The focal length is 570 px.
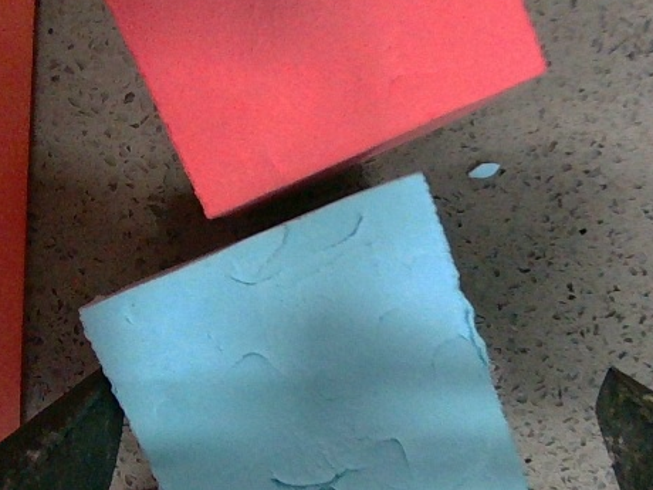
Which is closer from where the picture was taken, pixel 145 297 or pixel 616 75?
pixel 145 297

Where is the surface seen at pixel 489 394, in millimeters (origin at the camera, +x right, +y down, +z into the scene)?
(27, 25, 94)

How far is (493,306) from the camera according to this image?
154 mm

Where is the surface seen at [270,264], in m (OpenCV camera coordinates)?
(-0.009, 0.003, 0.090)

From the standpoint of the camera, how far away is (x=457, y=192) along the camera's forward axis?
0.499 feet

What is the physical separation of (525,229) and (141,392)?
109 mm

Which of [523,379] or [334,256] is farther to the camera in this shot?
[523,379]

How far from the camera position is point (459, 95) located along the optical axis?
0.09m

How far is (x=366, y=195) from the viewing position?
0.09m

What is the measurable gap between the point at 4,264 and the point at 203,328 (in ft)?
0.23

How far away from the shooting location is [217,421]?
0.09 m

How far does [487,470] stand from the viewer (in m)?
0.09

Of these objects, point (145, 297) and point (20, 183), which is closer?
point (145, 297)

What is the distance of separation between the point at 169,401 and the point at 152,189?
0.239 feet

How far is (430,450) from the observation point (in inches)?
3.69

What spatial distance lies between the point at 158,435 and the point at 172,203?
0.07m

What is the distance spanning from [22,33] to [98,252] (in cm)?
5.5

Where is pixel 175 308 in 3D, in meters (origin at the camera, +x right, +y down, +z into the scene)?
(-0.024, 0.010, 0.090)

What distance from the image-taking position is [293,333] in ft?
0.30

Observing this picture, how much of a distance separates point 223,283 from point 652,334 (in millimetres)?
127

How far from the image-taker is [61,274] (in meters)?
0.15
